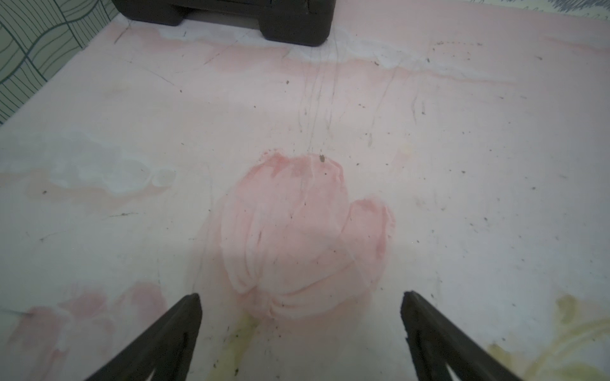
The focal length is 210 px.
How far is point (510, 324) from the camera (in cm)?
11.8
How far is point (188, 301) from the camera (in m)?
0.088
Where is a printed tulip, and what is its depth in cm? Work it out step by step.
Pixel: (297, 237)
Endpoints: (224, 265), (382, 272)
Size in the image = √((382 - 224)² + (272 - 265)²) = 158 px
Actual size ≈ 9.5 cm
Depth = focal length × actual size / size in the image = 210 × 9.5 / 158 = 12.6 cm
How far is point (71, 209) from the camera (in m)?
0.141
